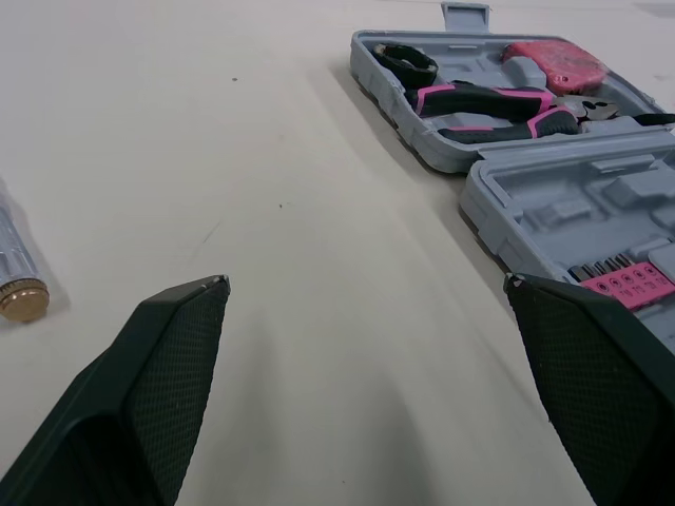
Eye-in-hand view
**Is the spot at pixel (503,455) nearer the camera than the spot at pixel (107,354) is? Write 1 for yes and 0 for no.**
0

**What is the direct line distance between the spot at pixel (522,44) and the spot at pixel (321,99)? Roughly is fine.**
about 18 cm

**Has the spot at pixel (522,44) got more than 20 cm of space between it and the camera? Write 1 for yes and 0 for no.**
1

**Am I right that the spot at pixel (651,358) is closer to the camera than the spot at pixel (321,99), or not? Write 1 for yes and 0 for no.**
1

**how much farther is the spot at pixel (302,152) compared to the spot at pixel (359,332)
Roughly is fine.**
about 6 cm

